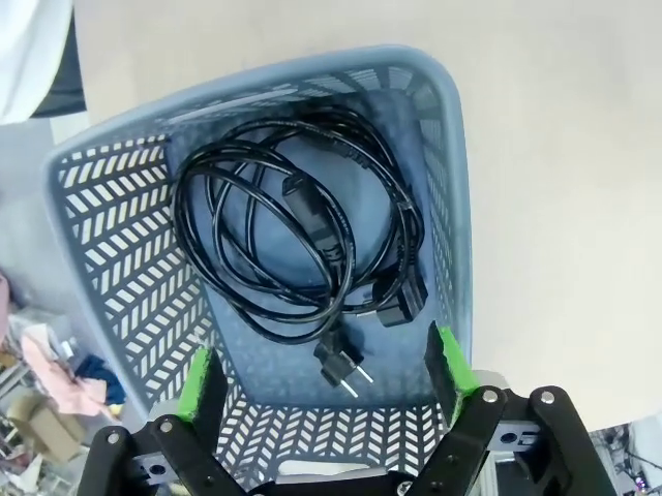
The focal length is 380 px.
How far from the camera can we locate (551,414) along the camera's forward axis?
83 mm

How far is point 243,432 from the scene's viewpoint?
339mm

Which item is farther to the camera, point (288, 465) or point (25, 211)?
point (25, 211)

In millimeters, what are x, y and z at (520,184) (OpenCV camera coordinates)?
(135, -50, 243)

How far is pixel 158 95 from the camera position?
0.872 feet

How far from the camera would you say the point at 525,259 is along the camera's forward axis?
265 millimetres

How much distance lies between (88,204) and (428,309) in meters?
0.26

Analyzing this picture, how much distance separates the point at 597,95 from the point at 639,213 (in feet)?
0.34

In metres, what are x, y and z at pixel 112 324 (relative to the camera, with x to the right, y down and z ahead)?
(-0.146, 0.047, 0.217)

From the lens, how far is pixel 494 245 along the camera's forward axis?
26.6 cm

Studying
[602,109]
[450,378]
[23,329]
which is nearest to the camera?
[450,378]

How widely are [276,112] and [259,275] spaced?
13.1cm

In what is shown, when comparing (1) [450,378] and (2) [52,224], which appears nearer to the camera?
(1) [450,378]

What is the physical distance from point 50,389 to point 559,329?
241.8 cm

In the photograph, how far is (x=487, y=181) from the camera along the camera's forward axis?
0.25 m

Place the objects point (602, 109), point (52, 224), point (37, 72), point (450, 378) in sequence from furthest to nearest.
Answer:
point (37, 72), point (602, 109), point (52, 224), point (450, 378)

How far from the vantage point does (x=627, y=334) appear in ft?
0.89

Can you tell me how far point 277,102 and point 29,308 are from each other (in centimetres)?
253.1

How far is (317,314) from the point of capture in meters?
0.28

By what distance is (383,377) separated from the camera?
335mm

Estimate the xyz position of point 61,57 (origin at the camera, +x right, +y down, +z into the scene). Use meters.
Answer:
(-0.298, -0.217, 0.294)

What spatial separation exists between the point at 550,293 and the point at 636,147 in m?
0.14

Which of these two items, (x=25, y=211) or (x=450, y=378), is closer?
(x=450, y=378)
